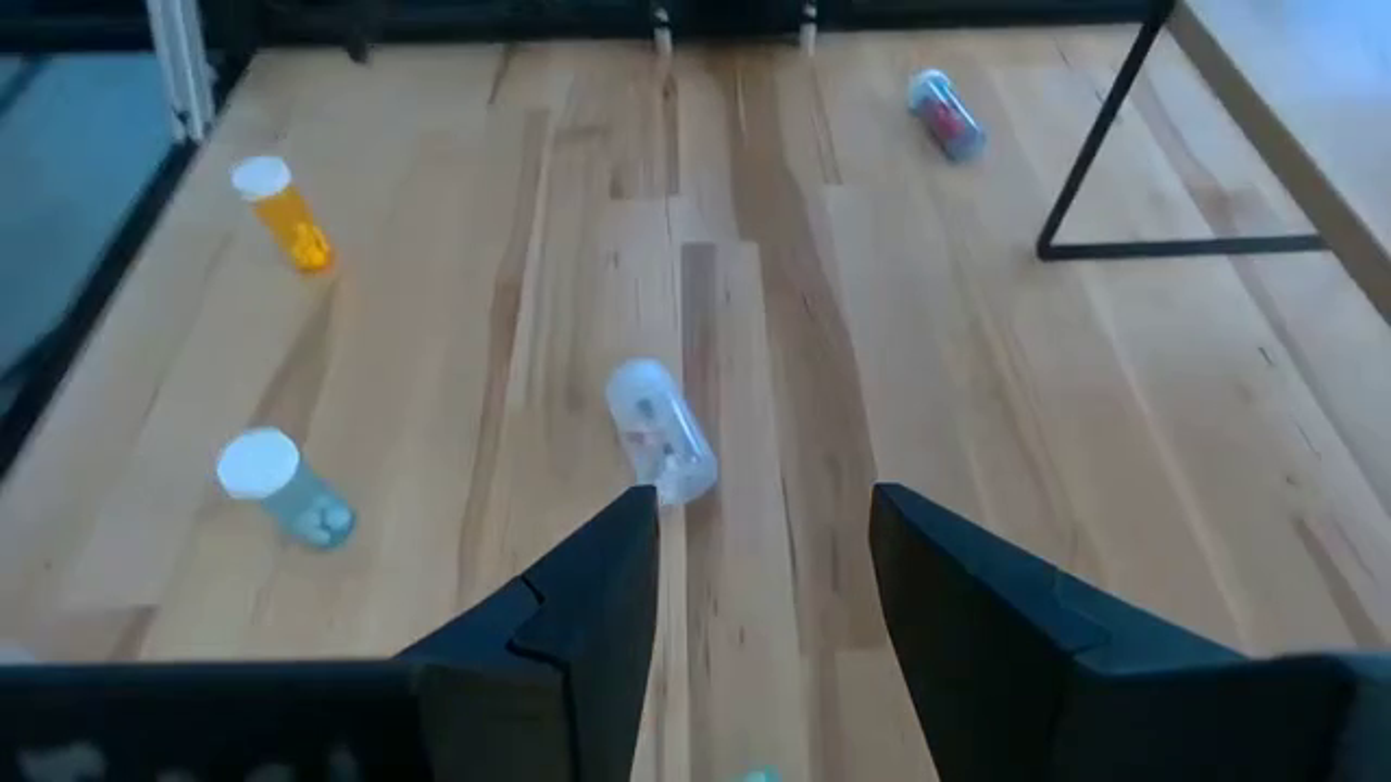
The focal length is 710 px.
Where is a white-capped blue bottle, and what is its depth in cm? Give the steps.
Location: (663, 442)
Endpoints: (623, 364), (691, 498)
Apparent size = sqrt((691 - 623)**2 + (498 - 364)**2) = 150 px
Physical size ~ 6.8 cm
Distance from the camera = focal length * physical size / apparent size = 710 * 6.8 / 150 = 32.2 cm
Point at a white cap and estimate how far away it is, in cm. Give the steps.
Location: (257, 463)
Endpoints: (218, 463), (298, 463)
Apparent size = 298 - 218 = 80 px
Physical size ~ 2.8 cm
Distance from the camera = focal length * physical size / apparent size = 710 * 2.8 / 80 = 24.8 cm
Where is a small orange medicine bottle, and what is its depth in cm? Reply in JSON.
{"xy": [264, 183], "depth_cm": 35.1}
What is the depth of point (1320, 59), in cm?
25.0
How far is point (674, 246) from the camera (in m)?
0.405
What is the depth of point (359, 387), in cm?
35.0
